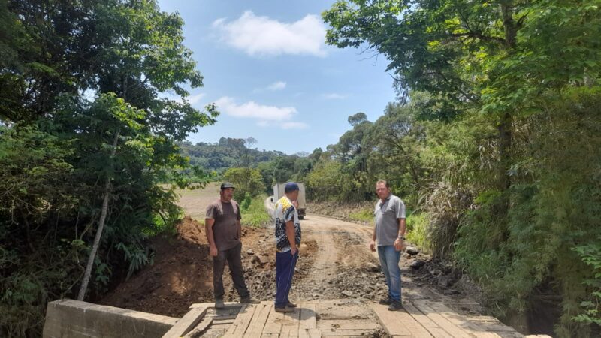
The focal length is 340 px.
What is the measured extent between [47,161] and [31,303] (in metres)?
3.07

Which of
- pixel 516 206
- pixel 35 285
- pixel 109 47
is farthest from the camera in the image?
pixel 109 47

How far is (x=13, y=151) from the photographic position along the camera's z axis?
19.3 feet

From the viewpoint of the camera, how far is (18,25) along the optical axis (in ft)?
23.4

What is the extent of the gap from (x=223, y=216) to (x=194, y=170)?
5454mm

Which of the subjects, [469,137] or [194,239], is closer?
[469,137]

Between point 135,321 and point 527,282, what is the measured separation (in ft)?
19.8

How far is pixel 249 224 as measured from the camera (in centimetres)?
1536

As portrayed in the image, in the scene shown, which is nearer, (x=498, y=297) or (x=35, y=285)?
(x=498, y=297)

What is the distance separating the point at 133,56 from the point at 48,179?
3.80 m

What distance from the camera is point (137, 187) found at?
28.5ft

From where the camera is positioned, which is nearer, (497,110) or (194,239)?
(497,110)

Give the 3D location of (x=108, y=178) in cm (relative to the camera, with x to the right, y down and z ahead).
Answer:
(-430, 21, 752)

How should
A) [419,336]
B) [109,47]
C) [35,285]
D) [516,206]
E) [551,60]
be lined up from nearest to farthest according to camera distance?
[419,336] < [551,60] < [516,206] < [35,285] < [109,47]

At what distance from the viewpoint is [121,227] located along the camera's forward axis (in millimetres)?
8555

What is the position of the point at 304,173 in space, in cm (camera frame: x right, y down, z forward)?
(60, 60, 4884)

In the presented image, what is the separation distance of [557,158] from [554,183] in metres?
0.42

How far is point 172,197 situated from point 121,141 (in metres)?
2.48

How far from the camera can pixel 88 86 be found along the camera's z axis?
920 cm

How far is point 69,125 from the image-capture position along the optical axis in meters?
7.58

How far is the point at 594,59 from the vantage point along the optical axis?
14.8 feet

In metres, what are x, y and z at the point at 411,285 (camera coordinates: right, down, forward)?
(2.11, 2.21, 6.40)

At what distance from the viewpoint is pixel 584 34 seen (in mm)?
4730
